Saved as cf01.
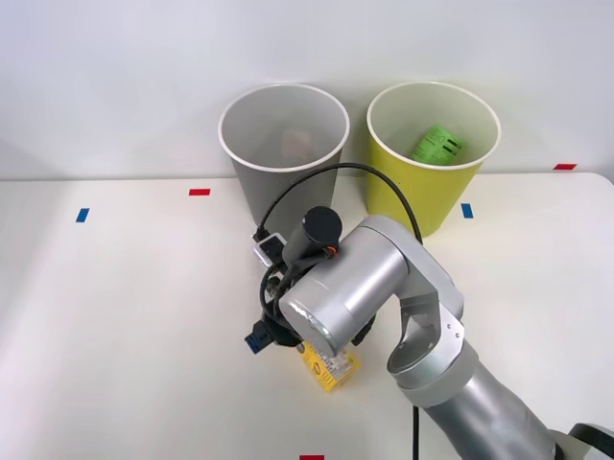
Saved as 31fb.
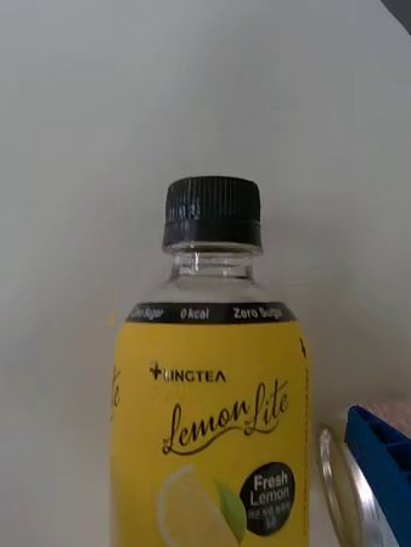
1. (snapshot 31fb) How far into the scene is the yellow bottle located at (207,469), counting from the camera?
122 mm
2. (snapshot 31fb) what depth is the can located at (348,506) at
150 mm
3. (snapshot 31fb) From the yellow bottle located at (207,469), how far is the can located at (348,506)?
57 mm
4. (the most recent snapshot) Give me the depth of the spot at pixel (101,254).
185 mm
